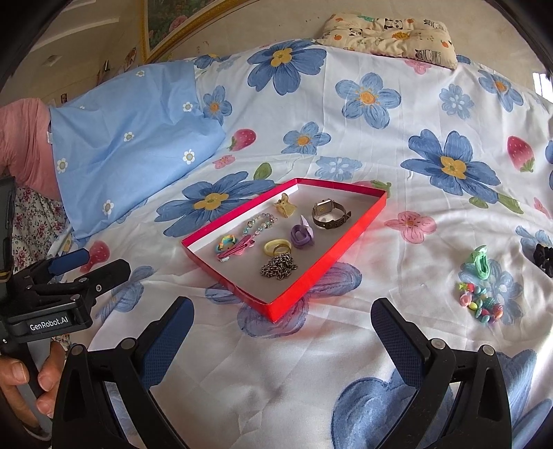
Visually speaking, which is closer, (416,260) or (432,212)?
(416,260)

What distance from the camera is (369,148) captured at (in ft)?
1.660

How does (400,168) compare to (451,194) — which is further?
(400,168)

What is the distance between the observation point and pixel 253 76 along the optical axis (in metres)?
0.566

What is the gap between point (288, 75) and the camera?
51.6 cm

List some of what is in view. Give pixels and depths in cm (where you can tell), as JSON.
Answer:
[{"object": "pink clip", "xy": [235, 250], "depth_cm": 29.9}, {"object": "yellow ring", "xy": [276, 247]}, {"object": "purple tie", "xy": [302, 237]}, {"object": "patterned cushion", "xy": [390, 33]}, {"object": "dark chain", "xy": [279, 267]}, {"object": "green clip", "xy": [478, 264]}]

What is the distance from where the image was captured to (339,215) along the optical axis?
340 millimetres

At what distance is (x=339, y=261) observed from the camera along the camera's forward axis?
25.0 cm

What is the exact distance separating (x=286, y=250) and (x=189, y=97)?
2.778 ft

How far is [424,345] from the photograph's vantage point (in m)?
0.061

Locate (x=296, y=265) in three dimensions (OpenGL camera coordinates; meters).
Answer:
(0.019, -0.036, -0.257)

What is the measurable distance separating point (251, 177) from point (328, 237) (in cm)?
32.2

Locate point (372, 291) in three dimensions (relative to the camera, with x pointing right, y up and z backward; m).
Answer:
(0.094, -0.057, -0.199)

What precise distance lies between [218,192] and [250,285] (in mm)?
329

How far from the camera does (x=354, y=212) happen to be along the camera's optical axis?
13.26 inches

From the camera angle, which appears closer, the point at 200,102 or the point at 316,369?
the point at 316,369

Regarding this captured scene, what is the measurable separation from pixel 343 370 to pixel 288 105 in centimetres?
67.1

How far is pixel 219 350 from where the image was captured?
0.160 metres
